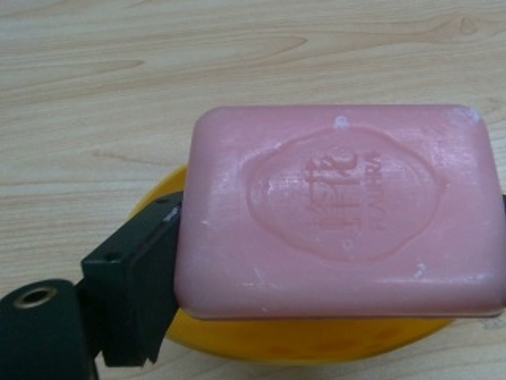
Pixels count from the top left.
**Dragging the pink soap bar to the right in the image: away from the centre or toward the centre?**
away from the centre

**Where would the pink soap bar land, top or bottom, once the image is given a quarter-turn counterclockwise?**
top

